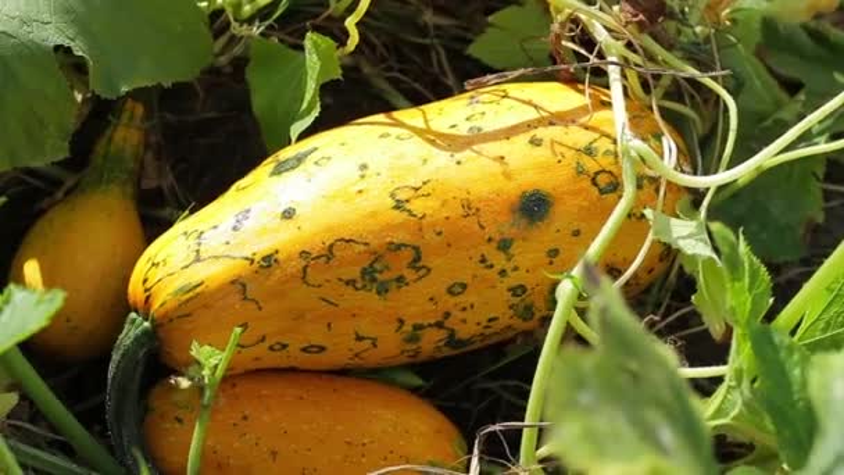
Query: size check: the small yellow squash at [90, 246] or the green mottled squash at [403, 232], which wins?
Result: the green mottled squash
Query: Verify: width of the green mottled squash at [403, 232] > 24 centimetres? True or false?
Result: false
Query: How far from the camera would you say the small yellow squash at [90, 246] is? A rough figure will do.
Result: approximately 99 centimetres
